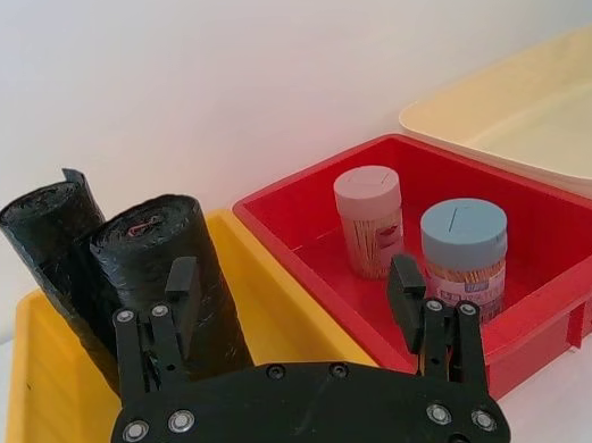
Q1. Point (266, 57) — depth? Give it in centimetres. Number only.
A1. 41.4

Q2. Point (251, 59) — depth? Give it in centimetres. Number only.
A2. 40.9

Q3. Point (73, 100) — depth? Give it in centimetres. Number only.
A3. 35.5

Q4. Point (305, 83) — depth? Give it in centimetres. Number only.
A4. 44.2

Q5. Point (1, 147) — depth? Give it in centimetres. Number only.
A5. 34.5

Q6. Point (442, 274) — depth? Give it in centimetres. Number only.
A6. 25.5

